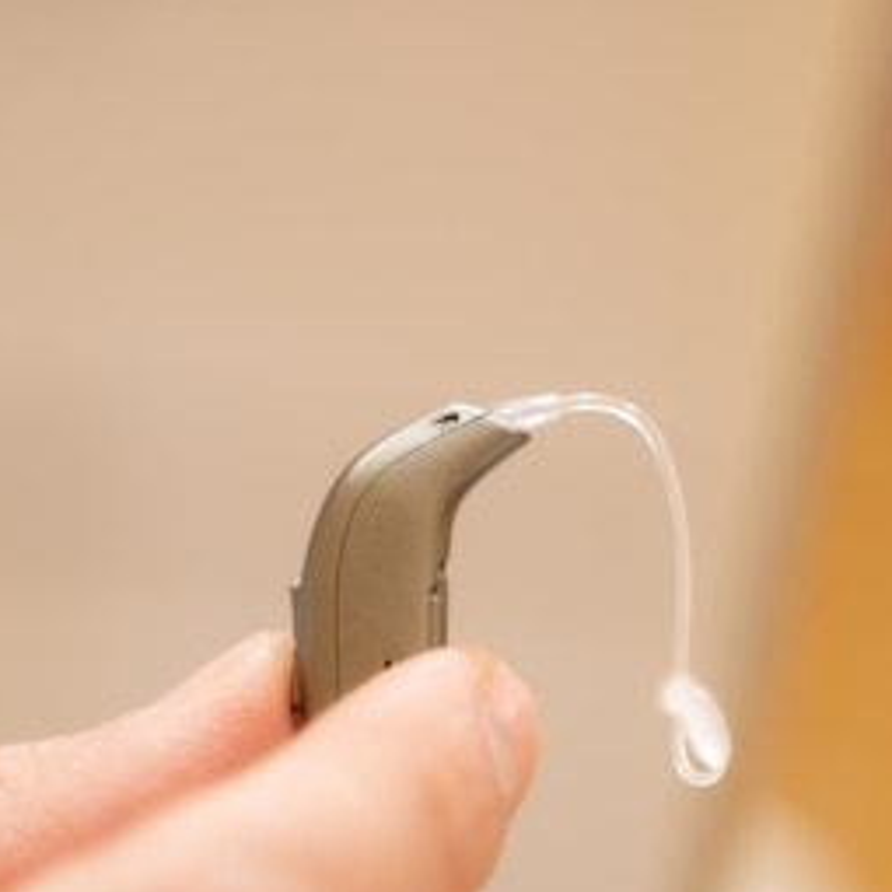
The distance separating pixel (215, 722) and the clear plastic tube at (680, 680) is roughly 39 millimeters.
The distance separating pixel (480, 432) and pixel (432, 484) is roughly 6 millimeters.
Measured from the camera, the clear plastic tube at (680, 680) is 210 millimeters away.
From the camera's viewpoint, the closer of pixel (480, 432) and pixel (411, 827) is pixel (411, 827).
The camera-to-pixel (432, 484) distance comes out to 199 millimeters.
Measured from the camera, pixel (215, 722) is 193 millimeters away.
